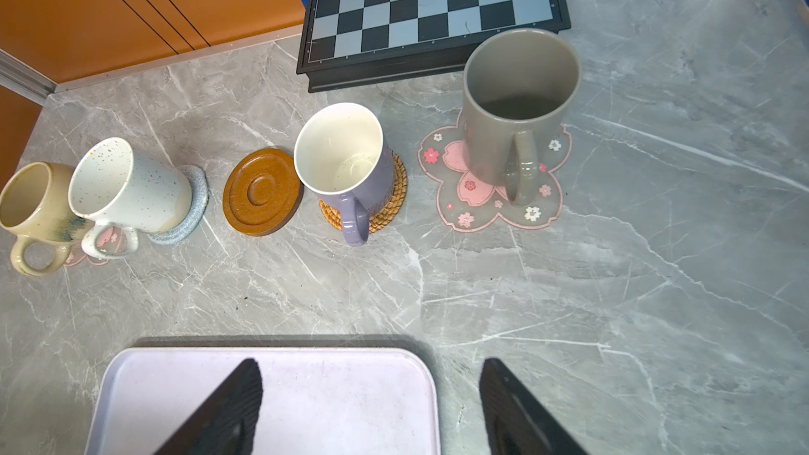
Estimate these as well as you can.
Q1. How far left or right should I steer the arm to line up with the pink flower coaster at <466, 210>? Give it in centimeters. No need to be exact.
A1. right: 10 centimeters

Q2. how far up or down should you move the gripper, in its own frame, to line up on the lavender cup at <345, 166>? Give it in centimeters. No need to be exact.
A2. down: 4 centimeters

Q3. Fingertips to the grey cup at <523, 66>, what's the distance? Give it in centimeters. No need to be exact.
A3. 26 centimeters

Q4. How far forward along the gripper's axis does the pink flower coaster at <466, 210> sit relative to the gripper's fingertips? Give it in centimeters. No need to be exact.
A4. 22 centimeters

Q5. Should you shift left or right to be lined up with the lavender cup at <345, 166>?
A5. left

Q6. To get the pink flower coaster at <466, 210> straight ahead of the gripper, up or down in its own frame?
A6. down

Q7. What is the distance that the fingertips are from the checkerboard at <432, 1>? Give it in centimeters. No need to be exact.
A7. 41 centimeters

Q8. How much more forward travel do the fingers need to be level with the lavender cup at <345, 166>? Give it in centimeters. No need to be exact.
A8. 28 centimeters

